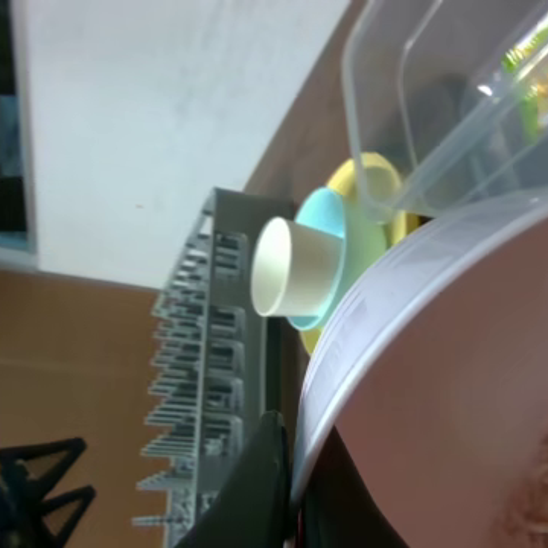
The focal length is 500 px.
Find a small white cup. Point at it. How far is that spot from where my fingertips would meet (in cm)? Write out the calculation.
Where the fingertips would meet: at (288, 453), depth: about 9.5 cm
Small white cup: at (299, 251), depth: about 34.7 cm
Forward = object depth - fingertip depth = 34.7 - 9.5 = 25.2 cm
Right of the fingertips: about 0.7 cm
Down from the fingertips: about -4.9 cm
Total distance = sqrt(forward^2 + right^2 + down^2) = sqrt(25.2^2 + 0.7^2 + (-4.9)^2) = 25.7 cm
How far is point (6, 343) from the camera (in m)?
1.034
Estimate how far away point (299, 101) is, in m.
0.674
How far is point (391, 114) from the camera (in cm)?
26.9
